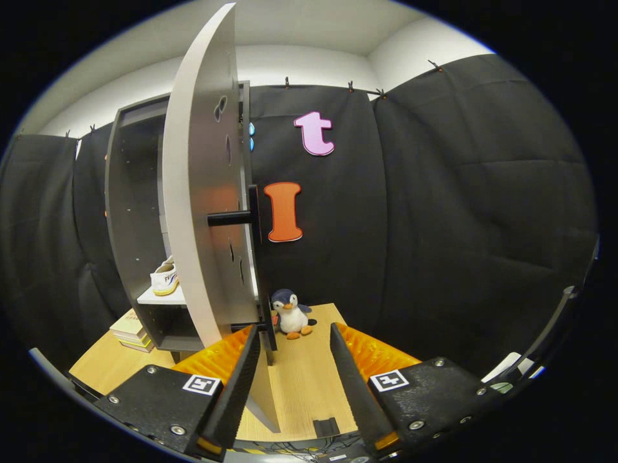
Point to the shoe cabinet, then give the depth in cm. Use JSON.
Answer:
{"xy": [133, 224], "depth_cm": 45.0}

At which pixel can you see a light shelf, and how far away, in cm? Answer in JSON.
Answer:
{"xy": [162, 298], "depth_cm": 42.6}

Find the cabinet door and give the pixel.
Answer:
[197, 206]

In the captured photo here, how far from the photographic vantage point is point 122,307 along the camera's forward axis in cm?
74.0

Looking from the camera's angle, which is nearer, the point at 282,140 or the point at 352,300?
the point at 282,140

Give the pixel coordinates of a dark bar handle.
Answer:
(253, 224)

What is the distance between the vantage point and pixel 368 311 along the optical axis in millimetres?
1072

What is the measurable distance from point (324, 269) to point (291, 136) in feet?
2.460

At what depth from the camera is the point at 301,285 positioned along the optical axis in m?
0.998

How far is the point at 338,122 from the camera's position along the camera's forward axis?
0.926 meters

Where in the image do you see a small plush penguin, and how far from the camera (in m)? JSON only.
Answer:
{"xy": [290, 314], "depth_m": 0.711}

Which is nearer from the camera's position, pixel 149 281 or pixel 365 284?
pixel 149 281

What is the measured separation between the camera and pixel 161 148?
1.986 ft

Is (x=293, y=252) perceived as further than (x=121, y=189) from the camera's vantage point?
Yes

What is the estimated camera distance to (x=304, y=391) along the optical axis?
41.1 centimetres

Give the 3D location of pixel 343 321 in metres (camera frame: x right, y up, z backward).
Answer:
(0.151, -0.427, -0.795)

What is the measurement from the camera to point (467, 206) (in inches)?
25.20

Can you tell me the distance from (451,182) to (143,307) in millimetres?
1175

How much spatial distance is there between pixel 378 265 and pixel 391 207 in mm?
342

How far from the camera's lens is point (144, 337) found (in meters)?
0.495

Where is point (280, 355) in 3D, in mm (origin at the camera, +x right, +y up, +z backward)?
(-86, -476, -588)

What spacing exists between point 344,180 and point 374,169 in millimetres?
178
